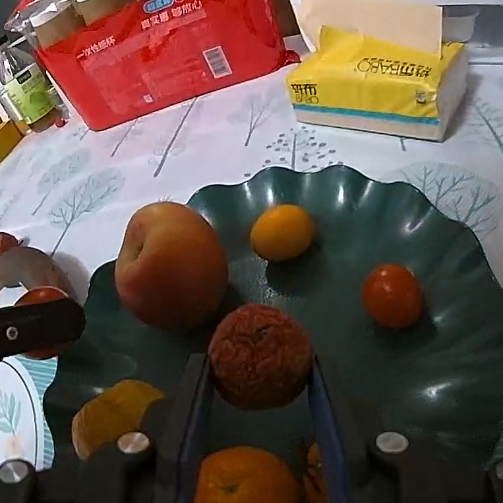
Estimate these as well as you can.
[request] Put a dot at the midpoint of the yellow citrus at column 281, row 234 and the apple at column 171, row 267: is the apple to the dot's right or left?
[reply] Left
[request] A person faces the camera. To push the apple toward the yellow citrus, which way should they slide it, their left or right?
[reply] Left
